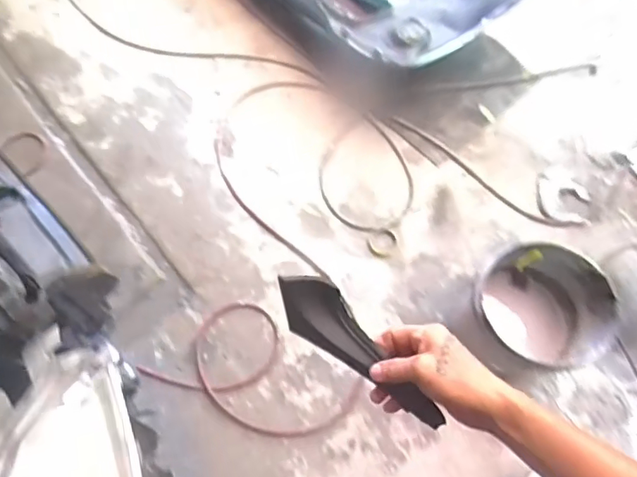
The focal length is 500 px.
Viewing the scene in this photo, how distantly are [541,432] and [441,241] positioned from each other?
1.10 metres

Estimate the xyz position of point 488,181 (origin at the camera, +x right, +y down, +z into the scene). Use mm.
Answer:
(502, -168, 1556)

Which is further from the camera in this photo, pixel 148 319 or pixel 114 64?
pixel 114 64

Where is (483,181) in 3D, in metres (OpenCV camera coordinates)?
(0.486, -0.170, 1.552)

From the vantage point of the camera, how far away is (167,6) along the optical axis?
5.644 ft

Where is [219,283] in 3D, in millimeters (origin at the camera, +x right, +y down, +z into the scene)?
(-282, 128, 1412)

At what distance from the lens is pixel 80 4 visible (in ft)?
5.38

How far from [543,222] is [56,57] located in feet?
5.20

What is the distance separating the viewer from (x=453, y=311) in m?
1.42

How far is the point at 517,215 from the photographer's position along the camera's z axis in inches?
60.51

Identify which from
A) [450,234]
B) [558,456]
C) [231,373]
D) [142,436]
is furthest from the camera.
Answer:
[450,234]

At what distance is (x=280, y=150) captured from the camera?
5.180ft

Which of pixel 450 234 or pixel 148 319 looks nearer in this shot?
pixel 148 319

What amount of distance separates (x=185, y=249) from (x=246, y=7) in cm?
89.0

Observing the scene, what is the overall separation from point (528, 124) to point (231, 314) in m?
1.14

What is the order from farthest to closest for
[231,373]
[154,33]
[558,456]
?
[154,33] → [231,373] → [558,456]

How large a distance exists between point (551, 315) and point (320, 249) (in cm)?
61.1

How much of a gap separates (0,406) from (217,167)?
3.515 feet

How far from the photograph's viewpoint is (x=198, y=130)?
154.9 centimetres

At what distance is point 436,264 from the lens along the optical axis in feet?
4.83

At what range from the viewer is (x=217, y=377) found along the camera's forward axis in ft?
4.39

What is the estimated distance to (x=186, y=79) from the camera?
1.62 metres
